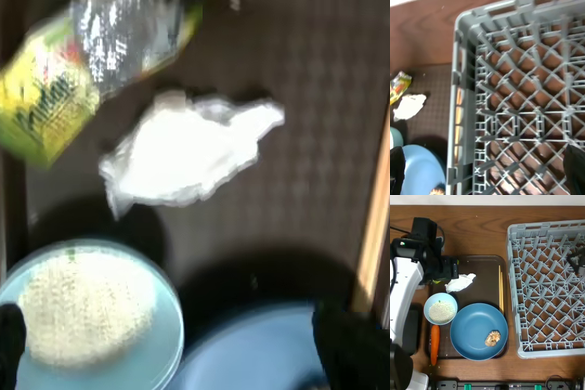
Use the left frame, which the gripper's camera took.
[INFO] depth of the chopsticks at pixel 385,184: 28.2 centimeters
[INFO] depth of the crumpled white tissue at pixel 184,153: 22.9 centimeters
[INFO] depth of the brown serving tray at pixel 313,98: 25.8 centimeters
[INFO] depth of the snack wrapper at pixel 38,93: 20.0 centimeters
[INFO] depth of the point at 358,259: 29.4 centimeters
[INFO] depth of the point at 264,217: 26.9 centimeters
